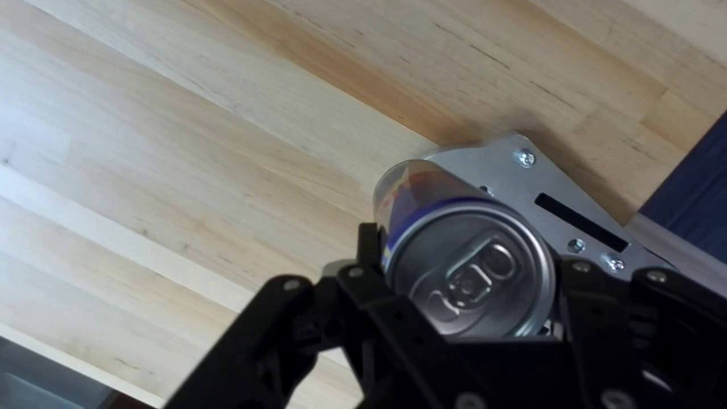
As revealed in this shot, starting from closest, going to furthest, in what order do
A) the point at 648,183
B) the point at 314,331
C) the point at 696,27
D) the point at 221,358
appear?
the point at 221,358, the point at 314,331, the point at 696,27, the point at 648,183

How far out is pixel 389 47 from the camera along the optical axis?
35.4 centimetres

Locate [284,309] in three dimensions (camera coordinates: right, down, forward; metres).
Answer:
(-0.021, 0.028, 0.106)

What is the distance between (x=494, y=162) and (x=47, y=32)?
1.362 ft

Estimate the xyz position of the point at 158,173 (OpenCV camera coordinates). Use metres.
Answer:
(-0.207, -0.026, 0.411)

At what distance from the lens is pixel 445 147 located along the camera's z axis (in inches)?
14.77

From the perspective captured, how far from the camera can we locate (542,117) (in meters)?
0.36

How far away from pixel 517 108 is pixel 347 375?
1.127 ft

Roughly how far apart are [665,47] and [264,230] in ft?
1.28

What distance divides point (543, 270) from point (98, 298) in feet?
1.64

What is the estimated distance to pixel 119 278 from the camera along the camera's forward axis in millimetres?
458

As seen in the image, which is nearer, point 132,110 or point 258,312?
point 258,312

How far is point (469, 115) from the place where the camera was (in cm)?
36.9

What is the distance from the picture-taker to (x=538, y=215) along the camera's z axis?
37.3 cm

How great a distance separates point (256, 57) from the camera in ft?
1.20

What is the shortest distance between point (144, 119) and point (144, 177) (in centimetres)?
5.9

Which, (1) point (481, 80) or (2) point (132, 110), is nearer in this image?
(1) point (481, 80)

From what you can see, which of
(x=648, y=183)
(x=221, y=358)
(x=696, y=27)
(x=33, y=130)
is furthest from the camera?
(x=33, y=130)

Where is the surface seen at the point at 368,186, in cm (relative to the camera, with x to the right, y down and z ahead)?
(0.1, -1.3, 39.8)

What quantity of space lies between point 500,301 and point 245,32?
12.63 inches

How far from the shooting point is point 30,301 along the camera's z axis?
478 millimetres

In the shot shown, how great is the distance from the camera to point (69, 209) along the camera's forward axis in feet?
1.42

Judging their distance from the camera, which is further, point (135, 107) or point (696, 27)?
point (135, 107)
